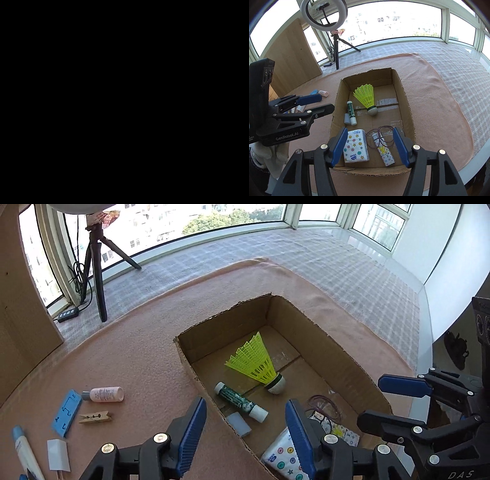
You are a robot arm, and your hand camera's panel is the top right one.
[request] i need the depth for the green tube at pixel (351, 113)
[reply] 252 mm
[request] does the camera sit more than 400 mm from the yellow shuttlecock at pixel (367, 98)
Yes or no?
[reply] No
[request] From the camera, how far is the tripod at pixel (336, 49)?
[reply] 404 mm
[request] Depth to the tissue pack at pixel (356, 148), please.
[reply] 185 mm
[request] Give me the range from the camera to the open cardboard box at pixel (408, 108).
[reply] 180 mm
[request] Is the patterned lighter at pixel (385, 153) or is the surface at (427, 79) the farther one from the camera?
[reply] The surface at (427, 79)
[request] What distance is the surface at (360, 178) from the camera at?
[reply] 173 mm
